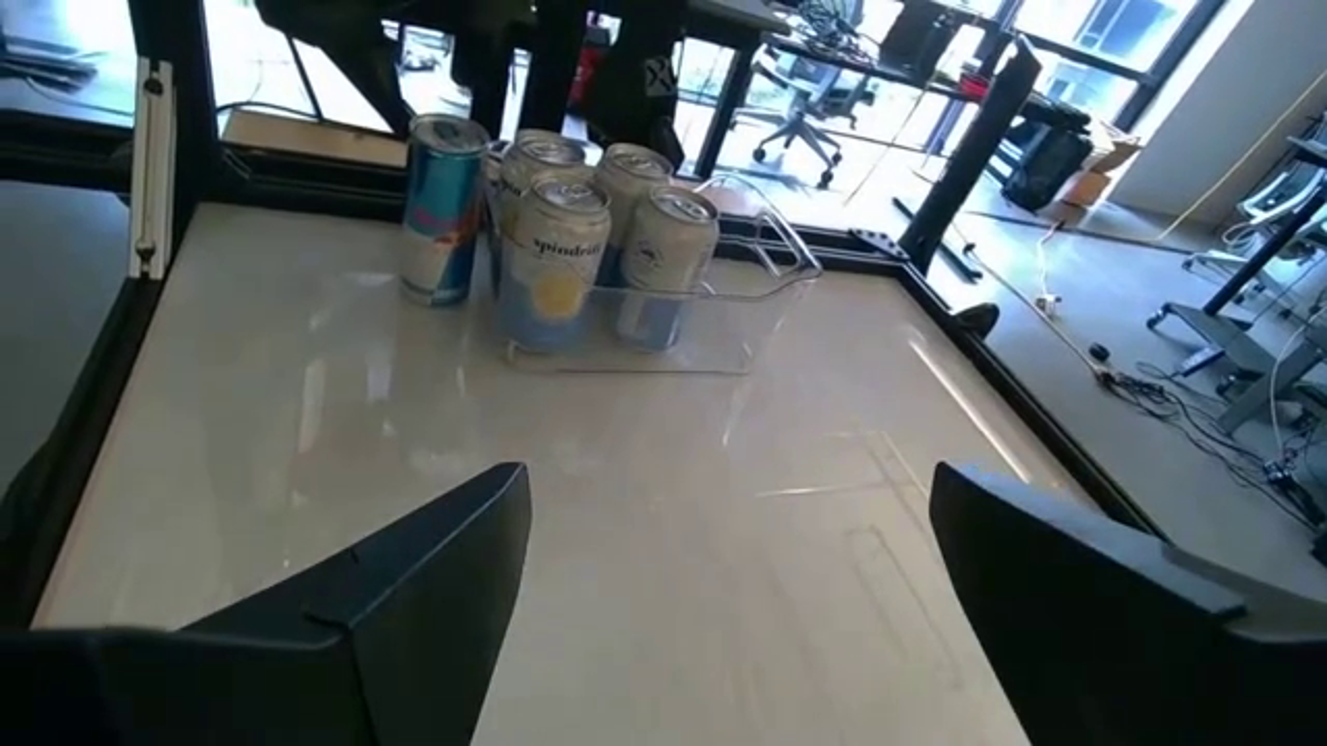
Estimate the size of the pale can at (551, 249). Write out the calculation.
Actual size: about 12.6 cm
Endpoints: (527, 347), (571, 174)
Apparent size = sqrt((571 - 527)^2 + (347 - 174)^2) = 179 px
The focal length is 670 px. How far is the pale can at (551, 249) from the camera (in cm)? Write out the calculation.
Depth = focal length * actual size / apparent size = 670 * 12.6 / 179 = 47.2 cm
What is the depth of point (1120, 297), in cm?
379.8
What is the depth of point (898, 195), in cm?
375.6
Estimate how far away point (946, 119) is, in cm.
392.3
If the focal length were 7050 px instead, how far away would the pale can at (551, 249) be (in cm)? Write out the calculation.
Depth = focal length * actual size / apparent size = 7050 * 12.6 / 179 = 496.3 cm
